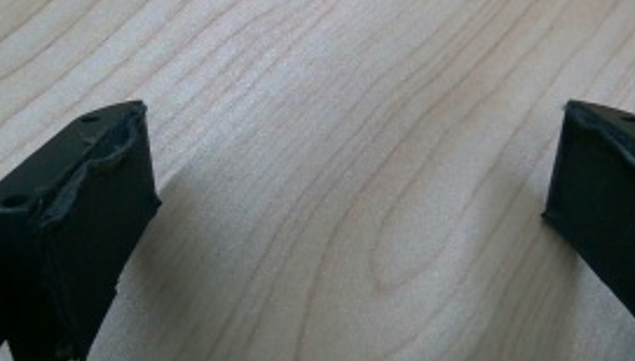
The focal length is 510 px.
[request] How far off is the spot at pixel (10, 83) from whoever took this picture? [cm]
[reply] 11.2 centimetres.
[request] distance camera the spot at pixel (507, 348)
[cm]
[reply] 9.4 centimetres.
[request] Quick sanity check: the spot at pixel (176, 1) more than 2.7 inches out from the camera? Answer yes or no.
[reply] Yes.
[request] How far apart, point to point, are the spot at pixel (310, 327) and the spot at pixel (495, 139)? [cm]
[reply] 5.4 centimetres.
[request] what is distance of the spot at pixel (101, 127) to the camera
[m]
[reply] 0.078 metres.
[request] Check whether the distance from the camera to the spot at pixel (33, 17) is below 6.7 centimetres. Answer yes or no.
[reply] No.
